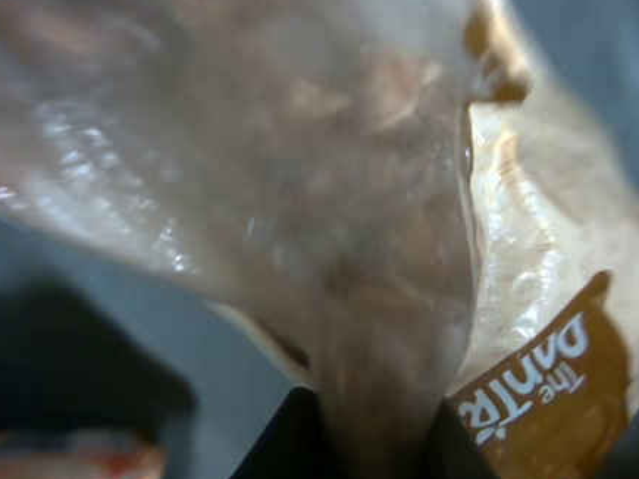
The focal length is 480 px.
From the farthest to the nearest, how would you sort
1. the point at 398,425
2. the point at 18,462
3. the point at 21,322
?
the point at 21,322 → the point at 18,462 → the point at 398,425

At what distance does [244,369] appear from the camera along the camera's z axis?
139 millimetres

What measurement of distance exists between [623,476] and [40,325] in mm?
176

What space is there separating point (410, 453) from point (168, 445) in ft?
0.299

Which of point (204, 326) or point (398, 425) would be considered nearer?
point (398, 425)

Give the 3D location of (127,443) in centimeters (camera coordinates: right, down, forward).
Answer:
(-4.9, 5.2, 12.4)

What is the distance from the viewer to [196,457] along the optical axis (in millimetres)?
144

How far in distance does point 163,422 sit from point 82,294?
0.043m

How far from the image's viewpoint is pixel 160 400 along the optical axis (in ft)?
0.456

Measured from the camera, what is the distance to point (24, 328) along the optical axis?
132 mm

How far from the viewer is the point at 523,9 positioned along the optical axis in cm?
12.0

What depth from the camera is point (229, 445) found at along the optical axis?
14.3cm

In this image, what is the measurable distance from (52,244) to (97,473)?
0.058m

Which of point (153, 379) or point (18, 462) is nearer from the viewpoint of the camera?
point (18, 462)

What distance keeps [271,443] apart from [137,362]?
0.078m

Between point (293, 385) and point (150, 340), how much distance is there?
42 millimetres

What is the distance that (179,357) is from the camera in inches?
5.41

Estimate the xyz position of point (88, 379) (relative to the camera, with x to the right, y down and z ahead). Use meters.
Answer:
(-0.063, 0.039, 0.136)

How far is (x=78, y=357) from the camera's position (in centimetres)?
13.5

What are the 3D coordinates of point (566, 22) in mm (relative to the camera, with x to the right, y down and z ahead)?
(65, -57, 120)

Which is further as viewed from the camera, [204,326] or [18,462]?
[204,326]

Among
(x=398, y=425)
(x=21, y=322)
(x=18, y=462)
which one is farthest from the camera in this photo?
(x=21, y=322)

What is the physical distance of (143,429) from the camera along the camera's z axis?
140 millimetres
